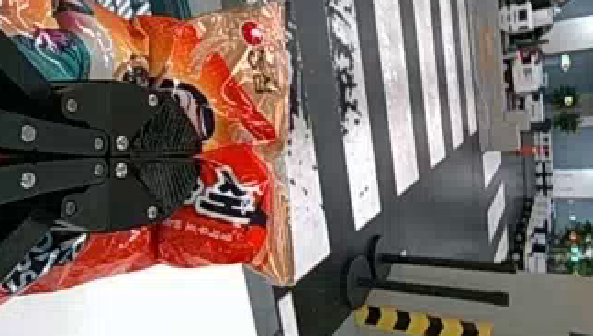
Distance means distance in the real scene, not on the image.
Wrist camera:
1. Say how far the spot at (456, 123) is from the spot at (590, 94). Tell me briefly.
roughly 10.00 metres
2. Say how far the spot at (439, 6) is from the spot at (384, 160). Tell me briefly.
roughly 2.44 metres
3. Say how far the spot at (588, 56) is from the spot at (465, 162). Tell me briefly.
roughly 9.73 metres
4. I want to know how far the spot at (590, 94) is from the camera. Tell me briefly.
Roughly 11.53 metres.
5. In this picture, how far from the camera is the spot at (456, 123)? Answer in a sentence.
It's 4.73 metres away.
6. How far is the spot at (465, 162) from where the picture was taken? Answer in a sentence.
It's roughly 5.10 metres from the lens.
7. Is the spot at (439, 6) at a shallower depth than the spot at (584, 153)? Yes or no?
Yes.
